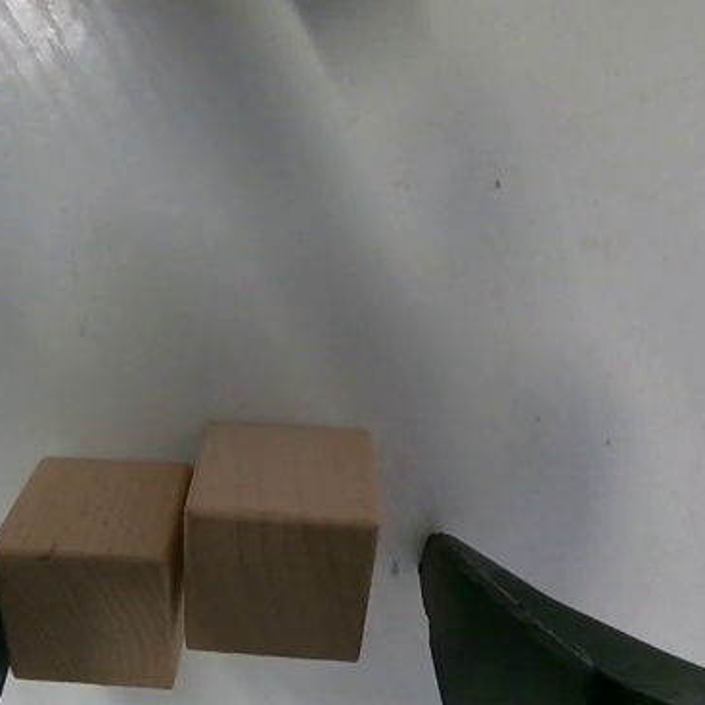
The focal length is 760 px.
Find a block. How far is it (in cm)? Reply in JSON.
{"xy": [282, 502], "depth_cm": 11.5}
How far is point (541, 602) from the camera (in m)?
0.10
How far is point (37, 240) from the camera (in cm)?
12.4
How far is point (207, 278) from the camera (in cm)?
12.5
